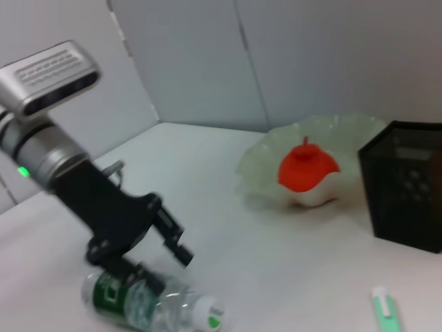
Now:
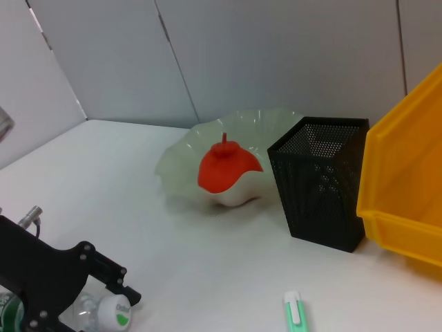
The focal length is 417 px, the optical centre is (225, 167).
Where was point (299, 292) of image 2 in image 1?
[387, 288]
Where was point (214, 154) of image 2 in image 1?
[295, 156]
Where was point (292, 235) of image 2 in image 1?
[376, 236]
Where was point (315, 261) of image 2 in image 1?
[401, 261]
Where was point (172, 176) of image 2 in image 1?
[252, 176]
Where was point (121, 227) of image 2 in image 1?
[202, 221]
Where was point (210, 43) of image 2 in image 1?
[289, 50]
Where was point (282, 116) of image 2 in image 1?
[360, 122]
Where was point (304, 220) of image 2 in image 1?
[390, 221]
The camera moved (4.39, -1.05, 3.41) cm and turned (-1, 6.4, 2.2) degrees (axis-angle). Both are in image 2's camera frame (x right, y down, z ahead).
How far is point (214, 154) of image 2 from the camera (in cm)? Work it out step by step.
In image 1: (295, 156)
Lens distortion: small
Without the rotation = (295, 156) rotated by (1, -6.4, -2.2) degrees = (247, 147)
Disparity in x = 247 - 214 = 33 px
Pixels from centre = 247 - 225 = 22 px
Depth = (focal length × move right - pixels from centre × move ahead) / disparity = (417 × 4.39 - 22 × 3.41) / 33 = (1830.63 - 75.02) / 33 = 1755.61 / 33 = 53.2 cm
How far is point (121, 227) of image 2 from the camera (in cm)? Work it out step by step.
In image 1: (202, 221)
Lens distortion: small
Without the rotation = (202, 221) rotated by (1, -6.4, -2.2) degrees = (157, 216)
Disparity in x = 157 - 121 = 36 px
Pixels from centre = 157 - 225 = -68 px
Depth = (focal length × move right - pixels from centre × move ahead) / disparity = (417 × 4.39 - (-68) × 3.41) / 36 = (1830.63 - (-231.88)) / 36 = 2062.51 / 36 = 57.3 cm
